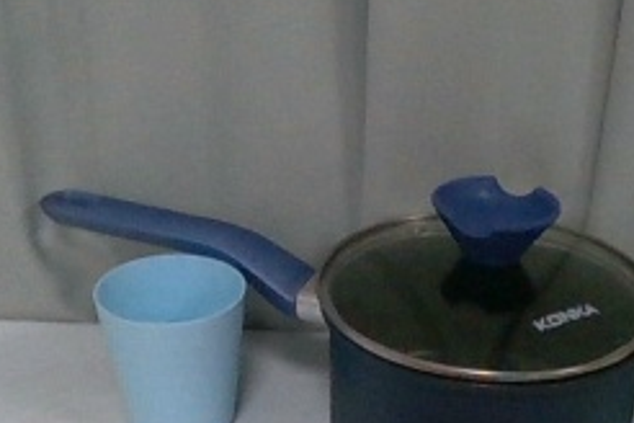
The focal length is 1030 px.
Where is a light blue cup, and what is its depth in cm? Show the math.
Pixel: (186, 383)
Edge pixels: (112, 350), (240, 350)
Size in the image = 240 - 112 = 128 px
Physical size ≈ 6.5 cm
Distance = focal length * physical size / size in the image = 1030 * 6.5 / 128 = 52.3 cm
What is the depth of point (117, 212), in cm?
57.7
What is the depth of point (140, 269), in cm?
55.2
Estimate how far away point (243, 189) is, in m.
0.581
